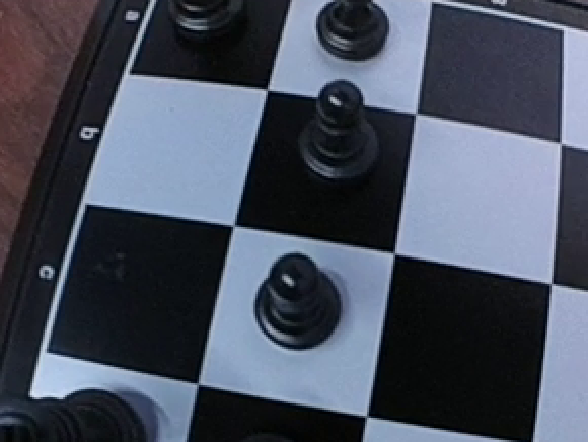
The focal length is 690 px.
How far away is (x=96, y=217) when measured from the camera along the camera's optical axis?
0.449 feet

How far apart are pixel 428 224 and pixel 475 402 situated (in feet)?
0.117

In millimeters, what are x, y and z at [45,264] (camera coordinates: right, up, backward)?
(-50, -8, -134)

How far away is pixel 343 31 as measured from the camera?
5.67 inches

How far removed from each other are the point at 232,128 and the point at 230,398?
0.055 m

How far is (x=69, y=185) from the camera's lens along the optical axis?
0.459 feet

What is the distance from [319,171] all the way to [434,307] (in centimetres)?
3.4

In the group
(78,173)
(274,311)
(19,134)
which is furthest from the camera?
(19,134)

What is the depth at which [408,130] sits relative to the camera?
0.463 ft

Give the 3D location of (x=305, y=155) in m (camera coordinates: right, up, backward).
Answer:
(0.002, 0.013, -0.135)

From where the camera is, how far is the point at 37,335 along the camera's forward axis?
0.129m

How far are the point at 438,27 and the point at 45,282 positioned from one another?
10.1 cm

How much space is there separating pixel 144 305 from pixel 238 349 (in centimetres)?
2.0

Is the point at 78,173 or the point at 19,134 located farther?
the point at 19,134

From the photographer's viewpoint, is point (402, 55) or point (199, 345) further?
point (402, 55)

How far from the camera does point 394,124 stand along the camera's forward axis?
142mm

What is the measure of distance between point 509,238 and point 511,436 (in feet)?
0.127

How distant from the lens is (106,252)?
0.440 feet

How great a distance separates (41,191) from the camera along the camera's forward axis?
140 mm

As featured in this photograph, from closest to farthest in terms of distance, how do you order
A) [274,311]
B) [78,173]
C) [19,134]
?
1. [274,311]
2. [78,173]
3. [19,134]

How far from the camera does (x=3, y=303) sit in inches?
5.22

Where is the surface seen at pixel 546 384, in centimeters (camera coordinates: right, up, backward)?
(4.8, -3.0, -12.1)

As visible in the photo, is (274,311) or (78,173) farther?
(78,173)
